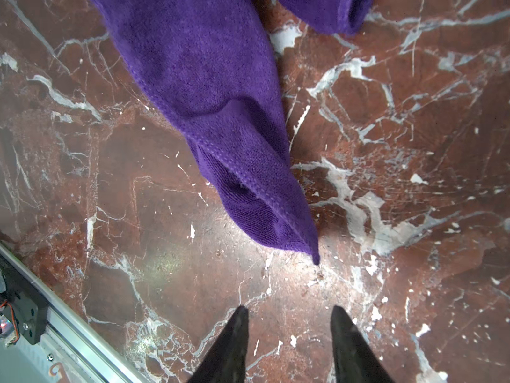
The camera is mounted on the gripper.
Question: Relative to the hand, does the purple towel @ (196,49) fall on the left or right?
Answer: Left.

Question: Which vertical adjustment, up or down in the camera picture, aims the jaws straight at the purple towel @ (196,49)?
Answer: Up.

